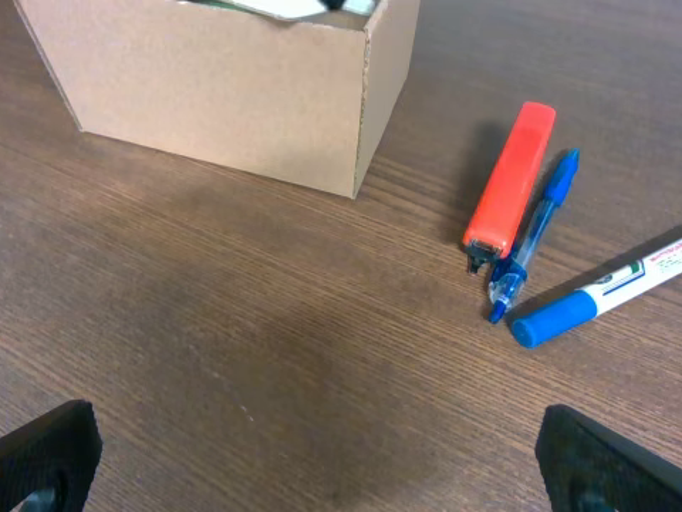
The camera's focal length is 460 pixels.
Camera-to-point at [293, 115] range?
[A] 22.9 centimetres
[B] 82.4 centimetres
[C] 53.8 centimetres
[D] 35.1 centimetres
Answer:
A
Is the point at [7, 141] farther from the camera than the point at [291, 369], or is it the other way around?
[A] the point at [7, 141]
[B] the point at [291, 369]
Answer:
A
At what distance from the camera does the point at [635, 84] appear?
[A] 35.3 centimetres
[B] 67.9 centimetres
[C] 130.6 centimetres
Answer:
A
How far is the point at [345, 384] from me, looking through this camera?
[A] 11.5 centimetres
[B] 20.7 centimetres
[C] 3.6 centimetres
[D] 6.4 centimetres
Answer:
B
